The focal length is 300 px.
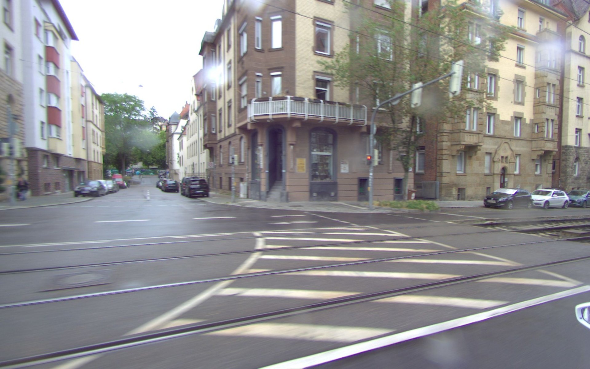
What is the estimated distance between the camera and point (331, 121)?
64.8 ft

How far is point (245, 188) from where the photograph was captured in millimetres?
22223

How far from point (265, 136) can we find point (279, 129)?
1423 millimetres

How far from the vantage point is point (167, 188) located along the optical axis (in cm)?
3748

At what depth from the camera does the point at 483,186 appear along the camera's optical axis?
2744 cm

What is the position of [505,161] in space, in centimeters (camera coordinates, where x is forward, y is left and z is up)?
(2850, -1966, 231)

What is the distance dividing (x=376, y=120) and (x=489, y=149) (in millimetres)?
16247

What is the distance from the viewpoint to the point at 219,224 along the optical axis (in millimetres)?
9636

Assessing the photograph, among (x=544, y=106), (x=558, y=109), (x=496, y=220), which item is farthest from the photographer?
(x=558, y=109)

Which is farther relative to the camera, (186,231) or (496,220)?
(496,220)

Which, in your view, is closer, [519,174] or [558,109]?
[519,174]

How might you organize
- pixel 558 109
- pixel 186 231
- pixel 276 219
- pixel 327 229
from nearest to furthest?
pixel 186 231
pixel 327 229
pixel 276 219
pixel 558 109

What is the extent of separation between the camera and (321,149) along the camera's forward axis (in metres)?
19.9

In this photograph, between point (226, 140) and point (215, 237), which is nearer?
point (215, 237)

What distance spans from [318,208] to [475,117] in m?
18.2

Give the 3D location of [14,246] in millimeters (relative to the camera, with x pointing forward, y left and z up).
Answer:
(6139, 5730, -1171)

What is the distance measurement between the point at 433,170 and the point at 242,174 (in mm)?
15712

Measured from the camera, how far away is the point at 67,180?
36703 millimetres

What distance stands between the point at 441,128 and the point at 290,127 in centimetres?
1362

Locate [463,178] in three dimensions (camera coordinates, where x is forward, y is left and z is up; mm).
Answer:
(26041, -14349, 646)

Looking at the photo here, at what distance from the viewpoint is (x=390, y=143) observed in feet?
71.9

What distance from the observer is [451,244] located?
24.0 feet

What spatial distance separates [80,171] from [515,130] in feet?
183
